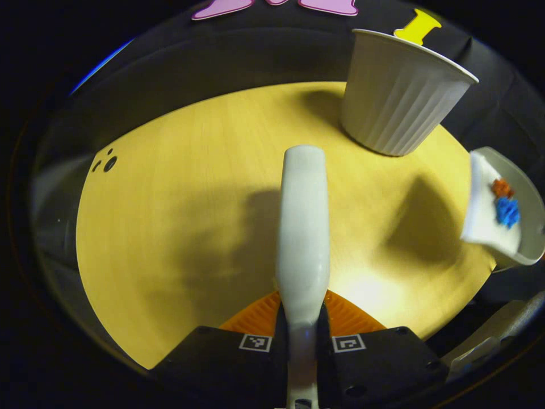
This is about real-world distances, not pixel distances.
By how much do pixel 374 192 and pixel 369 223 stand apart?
0.059m

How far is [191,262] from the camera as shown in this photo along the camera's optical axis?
21.4cm

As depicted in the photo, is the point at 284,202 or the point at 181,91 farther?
the point at 181,91

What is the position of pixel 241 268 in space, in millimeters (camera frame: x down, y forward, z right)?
(88, 209, -40)

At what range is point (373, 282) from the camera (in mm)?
185

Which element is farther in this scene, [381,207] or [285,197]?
[381,207]

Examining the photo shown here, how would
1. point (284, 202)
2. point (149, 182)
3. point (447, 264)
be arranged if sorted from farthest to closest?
point (149, 182)
point (447, 264)
point (284, 202)

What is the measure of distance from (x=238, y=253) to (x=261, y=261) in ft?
0.106

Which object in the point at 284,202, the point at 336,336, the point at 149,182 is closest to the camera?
the point at 336,336

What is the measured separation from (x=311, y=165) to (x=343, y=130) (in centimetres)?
24.2

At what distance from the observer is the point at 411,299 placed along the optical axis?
0.536 feet

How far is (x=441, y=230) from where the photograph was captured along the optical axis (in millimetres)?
199

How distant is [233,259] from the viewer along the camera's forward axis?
0.215 metres

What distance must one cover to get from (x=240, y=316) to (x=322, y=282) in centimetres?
5.9

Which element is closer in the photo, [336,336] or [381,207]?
[336,336]

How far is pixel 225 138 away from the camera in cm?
30.7

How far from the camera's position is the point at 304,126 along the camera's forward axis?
310 millimetres

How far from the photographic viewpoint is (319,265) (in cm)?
9.7

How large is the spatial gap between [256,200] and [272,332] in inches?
7.55

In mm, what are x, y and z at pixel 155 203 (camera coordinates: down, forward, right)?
(-2, 255, -195)

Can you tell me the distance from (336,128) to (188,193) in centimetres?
29.6

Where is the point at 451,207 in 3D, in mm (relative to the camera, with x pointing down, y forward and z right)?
(4, 214, 329)

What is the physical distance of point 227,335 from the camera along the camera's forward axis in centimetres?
6.8
